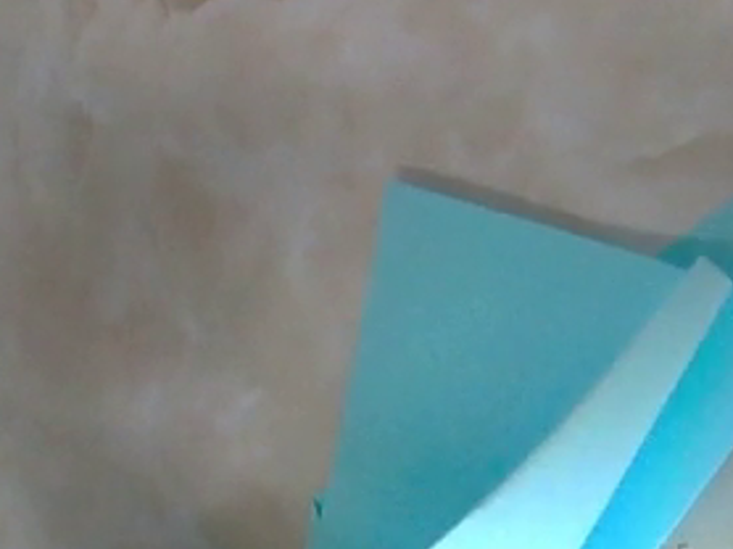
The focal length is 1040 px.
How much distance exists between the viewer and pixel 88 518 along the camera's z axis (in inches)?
9.30

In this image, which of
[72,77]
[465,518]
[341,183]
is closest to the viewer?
[465,518]

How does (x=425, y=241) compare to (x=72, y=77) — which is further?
(x=72, y=77)

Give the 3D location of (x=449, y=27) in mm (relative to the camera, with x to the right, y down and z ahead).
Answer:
(13, -39, 166)

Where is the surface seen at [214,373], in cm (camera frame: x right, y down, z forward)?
(-2.9, 1.9, 20.6)

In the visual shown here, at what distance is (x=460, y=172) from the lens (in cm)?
16.5

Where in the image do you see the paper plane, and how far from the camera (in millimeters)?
(499, 357), 158 millimeters

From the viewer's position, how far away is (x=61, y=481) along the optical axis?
0.244m

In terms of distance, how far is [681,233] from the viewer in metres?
0.138

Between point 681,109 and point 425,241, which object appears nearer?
point 681,109

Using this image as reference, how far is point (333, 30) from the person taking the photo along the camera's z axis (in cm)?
18.4

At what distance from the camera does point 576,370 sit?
0.149 meters

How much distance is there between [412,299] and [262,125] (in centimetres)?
4.9

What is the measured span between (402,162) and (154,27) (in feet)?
0.248

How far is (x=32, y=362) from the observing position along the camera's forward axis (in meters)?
0.252

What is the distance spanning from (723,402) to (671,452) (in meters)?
0.011

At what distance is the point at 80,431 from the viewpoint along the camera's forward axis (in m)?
0.239
